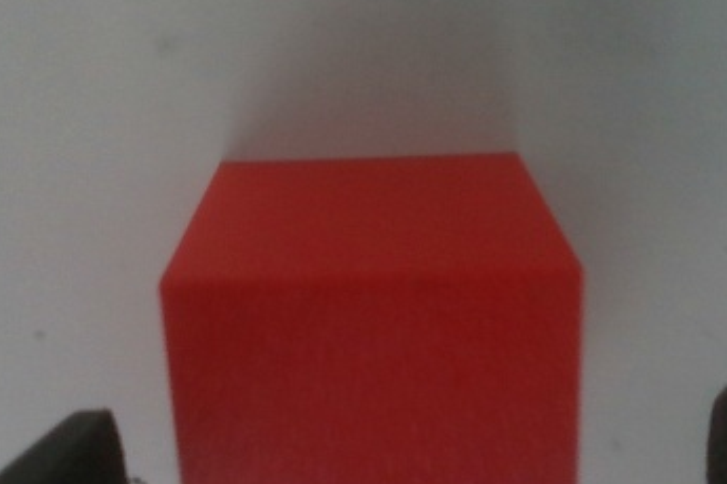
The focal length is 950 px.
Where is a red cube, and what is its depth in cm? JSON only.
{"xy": [374, 283], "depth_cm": 10.5}
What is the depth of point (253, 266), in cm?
10.7
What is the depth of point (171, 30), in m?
0.140
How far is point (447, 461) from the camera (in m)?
0.111
